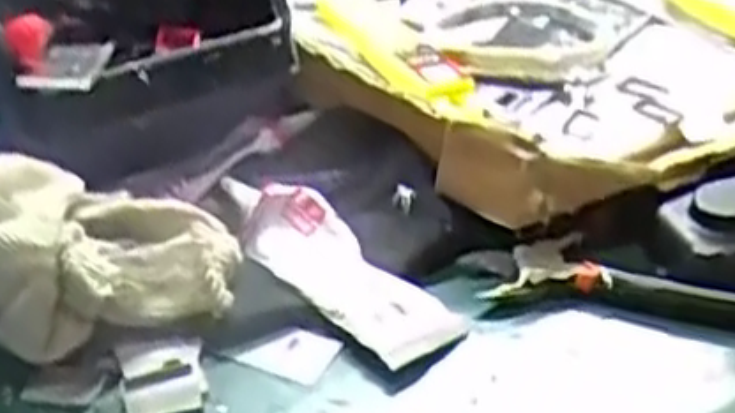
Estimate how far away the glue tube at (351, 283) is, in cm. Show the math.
Opposite edges: (224, 177), (443, 347)
Actual span ~ 10.1 cm
Span in pixels = sqrt((443 - 224)**2 + (347 - 177)**2) = 277 px
Focal length ~ 1120 px
Depth = focal length * actual span / span in pixels = 1120 * 10.1 / 277 = 40.8 cm
